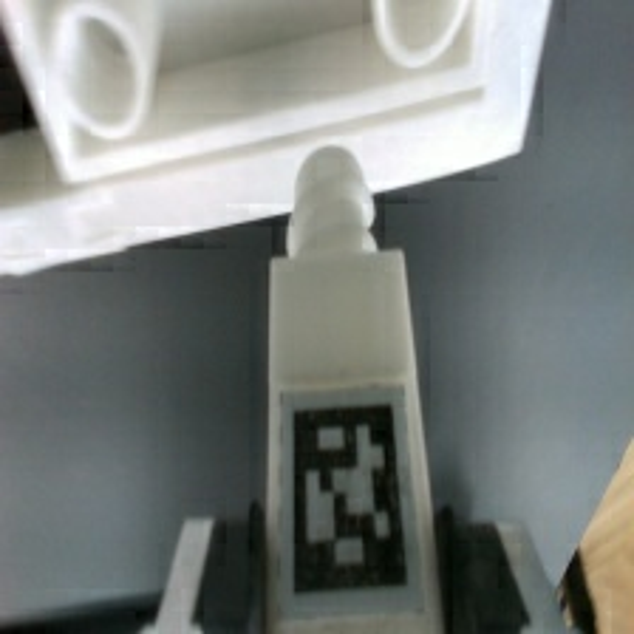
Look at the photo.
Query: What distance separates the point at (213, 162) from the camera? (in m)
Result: about 0.179 m
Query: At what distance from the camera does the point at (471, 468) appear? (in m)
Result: about 0.350 m
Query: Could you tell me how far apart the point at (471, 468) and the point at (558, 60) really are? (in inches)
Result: about 7.9 in
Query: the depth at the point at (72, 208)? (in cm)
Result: about 18.3 cm
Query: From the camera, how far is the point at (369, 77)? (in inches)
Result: about 6.8 in
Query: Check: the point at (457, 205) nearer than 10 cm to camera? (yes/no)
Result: no
